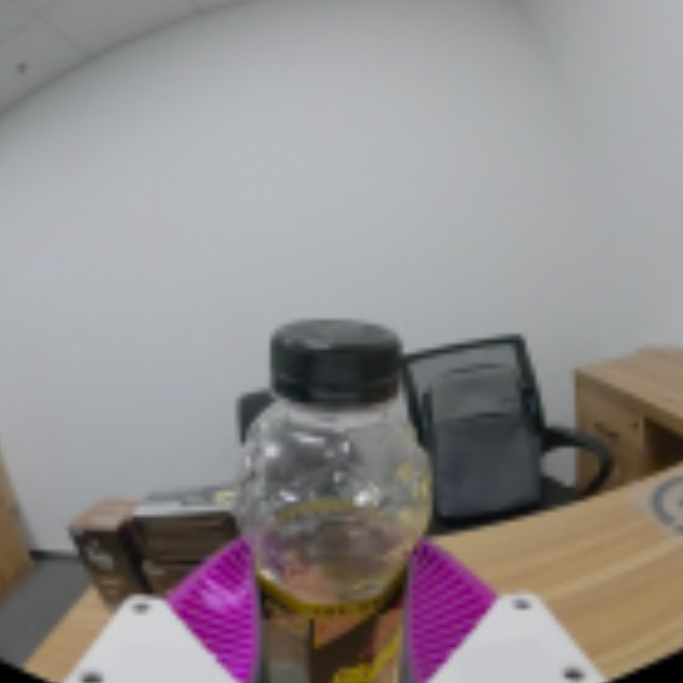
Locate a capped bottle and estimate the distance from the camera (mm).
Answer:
(336, 528), 92 mm

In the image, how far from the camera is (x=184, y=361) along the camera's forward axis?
5.593 feet

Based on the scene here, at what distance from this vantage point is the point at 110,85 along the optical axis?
157.2 centimetres

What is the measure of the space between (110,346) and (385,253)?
4.082 feet

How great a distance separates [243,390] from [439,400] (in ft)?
2.834

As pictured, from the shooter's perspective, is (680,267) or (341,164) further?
(341,164)

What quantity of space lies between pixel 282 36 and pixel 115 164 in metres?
0.938

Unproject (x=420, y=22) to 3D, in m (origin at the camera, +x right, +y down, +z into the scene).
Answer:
(0.363, -1.463, 1.513)

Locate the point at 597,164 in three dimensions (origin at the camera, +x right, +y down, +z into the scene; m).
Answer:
(1.108, -0.789, 1.502)

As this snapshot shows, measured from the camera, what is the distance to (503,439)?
3.660 ft

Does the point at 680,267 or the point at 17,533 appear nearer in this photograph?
the point at 680,267

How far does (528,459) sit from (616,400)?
31.1 cm

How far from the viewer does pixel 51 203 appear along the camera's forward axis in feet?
5.384

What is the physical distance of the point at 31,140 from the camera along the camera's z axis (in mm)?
1603

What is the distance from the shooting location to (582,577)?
15.40 inches

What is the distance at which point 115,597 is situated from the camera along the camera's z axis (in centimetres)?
45.4

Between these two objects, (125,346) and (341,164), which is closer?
(341,164)

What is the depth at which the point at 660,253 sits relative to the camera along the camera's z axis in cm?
122.8
